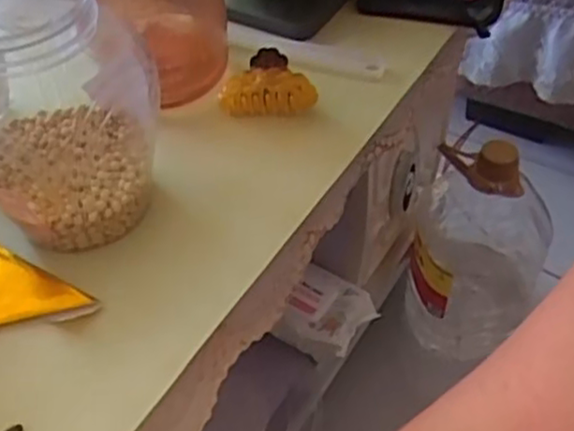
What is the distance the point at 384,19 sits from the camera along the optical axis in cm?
73.1

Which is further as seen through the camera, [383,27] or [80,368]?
[383,27]

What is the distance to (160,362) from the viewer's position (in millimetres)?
456

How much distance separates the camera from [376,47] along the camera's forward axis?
2.242 ft

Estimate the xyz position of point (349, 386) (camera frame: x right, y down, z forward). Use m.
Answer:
(0.094, 0.257, 1.062)

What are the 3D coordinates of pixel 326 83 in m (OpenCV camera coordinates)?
(0.035, -0.117, 0.626)

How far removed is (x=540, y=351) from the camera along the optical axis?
31.9 centimetres

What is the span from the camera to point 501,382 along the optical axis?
338mm

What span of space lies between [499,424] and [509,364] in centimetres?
2.9

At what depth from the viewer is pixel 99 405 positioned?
0.436 m

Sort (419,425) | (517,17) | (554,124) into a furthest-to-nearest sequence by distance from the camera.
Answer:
(554,124), (517,17), (419,425)

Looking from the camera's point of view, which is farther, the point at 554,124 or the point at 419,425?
the point at 554,124

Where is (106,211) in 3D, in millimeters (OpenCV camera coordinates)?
(-128, -3, 490)

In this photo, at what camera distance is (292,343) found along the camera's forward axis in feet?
2.765

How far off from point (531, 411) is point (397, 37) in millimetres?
464

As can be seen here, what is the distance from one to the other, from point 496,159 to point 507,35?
16.40 inches

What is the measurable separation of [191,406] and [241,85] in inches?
10.89

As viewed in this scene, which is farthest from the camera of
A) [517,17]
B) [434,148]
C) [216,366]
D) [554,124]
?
[554,124]

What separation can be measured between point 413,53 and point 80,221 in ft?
1.187

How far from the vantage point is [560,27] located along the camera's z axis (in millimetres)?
1101

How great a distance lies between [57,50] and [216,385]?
25.5 centimetres

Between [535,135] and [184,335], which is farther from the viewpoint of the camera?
[535,135]

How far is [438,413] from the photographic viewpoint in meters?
0.380
